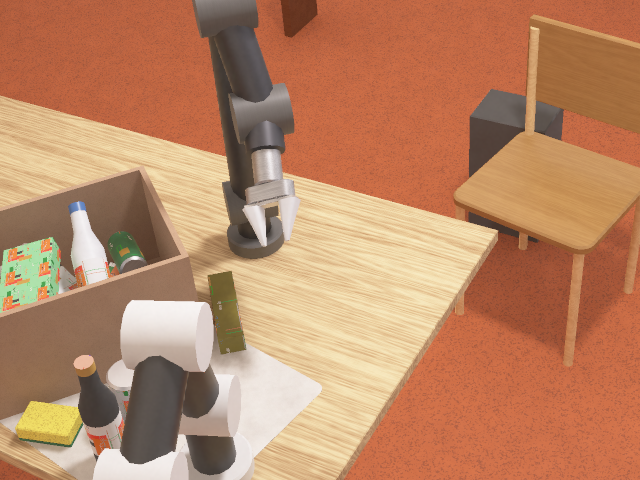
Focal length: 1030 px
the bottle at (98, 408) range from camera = 1.6 metres
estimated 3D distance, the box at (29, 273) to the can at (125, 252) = 0.2 metres
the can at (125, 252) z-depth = 1.9 metres
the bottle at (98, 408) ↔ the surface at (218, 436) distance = 0.2 metres
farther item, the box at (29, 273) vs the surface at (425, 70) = The surface at (425, 70)
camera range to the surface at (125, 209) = 2.0 metres
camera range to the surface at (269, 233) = 2.1 metres
